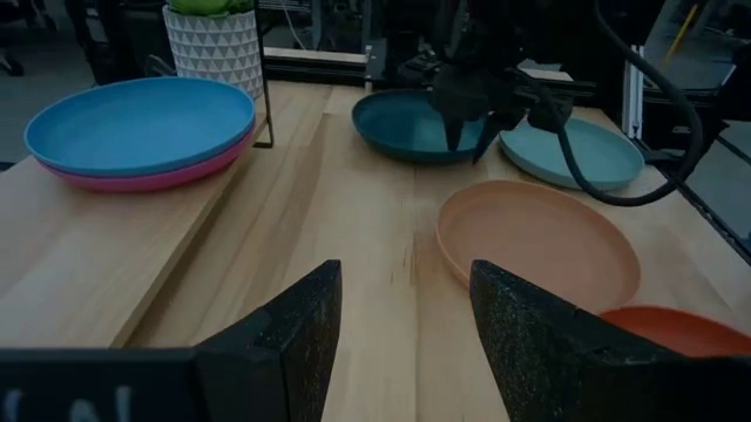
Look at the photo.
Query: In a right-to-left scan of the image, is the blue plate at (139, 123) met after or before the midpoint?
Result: after
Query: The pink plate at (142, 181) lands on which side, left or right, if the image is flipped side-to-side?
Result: right
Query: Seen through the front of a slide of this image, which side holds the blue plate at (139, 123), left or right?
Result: left
